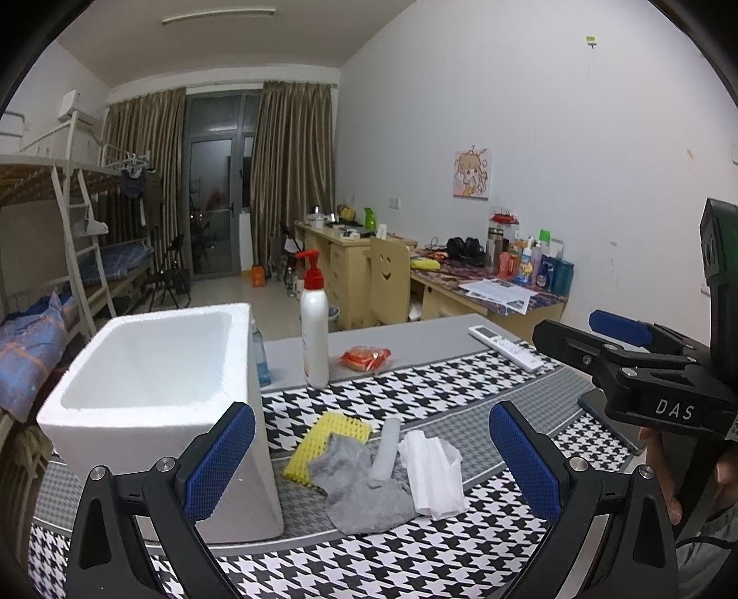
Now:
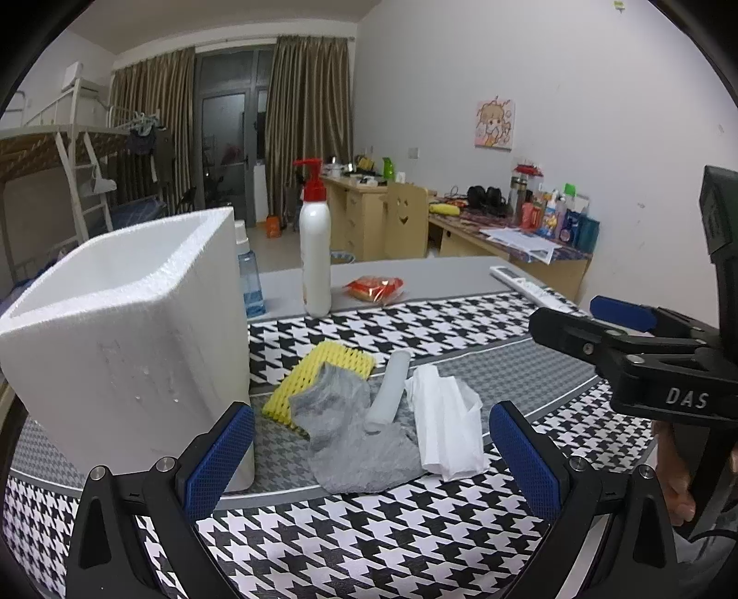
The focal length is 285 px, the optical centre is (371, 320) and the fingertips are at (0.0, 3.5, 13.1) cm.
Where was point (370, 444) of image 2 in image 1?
[374, 496]
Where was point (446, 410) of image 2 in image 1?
[432, 465]
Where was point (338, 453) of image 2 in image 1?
[350, 504]
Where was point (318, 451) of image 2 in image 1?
[333, 503]
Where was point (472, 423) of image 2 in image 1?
[454, 474]
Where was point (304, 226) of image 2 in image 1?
[305, 311]
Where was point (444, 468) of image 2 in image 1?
[433, 510]
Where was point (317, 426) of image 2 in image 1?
[331, 484]
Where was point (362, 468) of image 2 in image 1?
[369, 514]
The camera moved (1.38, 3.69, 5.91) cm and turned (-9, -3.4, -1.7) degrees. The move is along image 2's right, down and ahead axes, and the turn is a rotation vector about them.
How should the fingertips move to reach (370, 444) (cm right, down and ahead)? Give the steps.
Match in image 1: (374, 496)
Lens distortion: noticeable, but triangulation still works here
With the camera's turn undone = (374, 496) rotated by (9, 3.4, 1.7) degrees = (386, 440)
Shift in x = 386 − 370 = 16 px
Pixels from centre = 386 − 371 = 15 px
Depth = (focal length × move right − pixels from centre × move ahead) ÷ shift = (285 × 1.38 − 15 × 5.91) ÷ 16 = (393.3 − 88.65) ÷ 16 = 304.65 ÷ 16 = 19.0 cm
Right of the camera ≈ -0.1 cm
Down from the camera ≈ 8.9 cm
Offset = (right, down, depth) − fingertips = (-0.1, 8.9, 19.0) − (0.0, 3.5, 13.1) = (-0.1, 5.4, 5.9) cm
Would the fingertips close on that exact spot? no
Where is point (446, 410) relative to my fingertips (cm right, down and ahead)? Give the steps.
Match in image 1: (432, 465)
Lens distortion: too large to triangulate
Depth by eye ≈ 23.2 cm
Right of the camera ≈ 6.5 cm
Down from the camera ≈ 7.8 cm
Offset = (right, down, depth) − fingertips = (6.5, 7.8, 23.2) − (0.0, 3.5, 13.1) = (6.5, 4.3, 10.1) cm
Would the fingertips close on that exact spot? no
